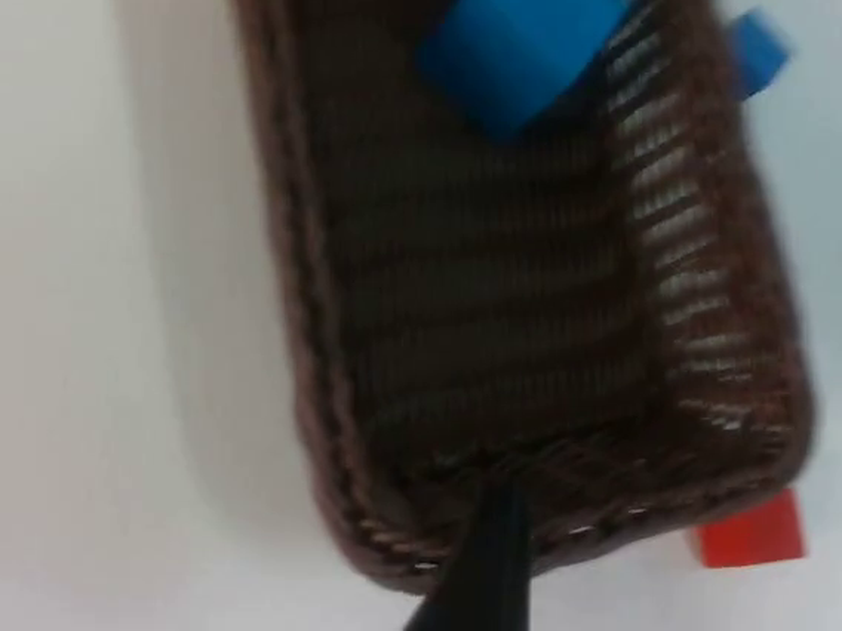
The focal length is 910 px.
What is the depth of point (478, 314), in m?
0.351
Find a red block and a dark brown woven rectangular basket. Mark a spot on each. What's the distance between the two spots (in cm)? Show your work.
Red block: at (762, 535), depth ≈ 36.1 cm
Dark brown woven rectangular basket: at (555, 313), depth ≈ 36.6 cm
Offset in the image plane ≈ 11.9 cm
Depth offset = 36.6 − 36.1 = 0.5 cm
Distance = √(offset in the image plane² + depth offset²) = √(11.9² + 0.5²) = 11.9 cm
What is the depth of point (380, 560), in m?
0.259
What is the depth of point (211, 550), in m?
0.302
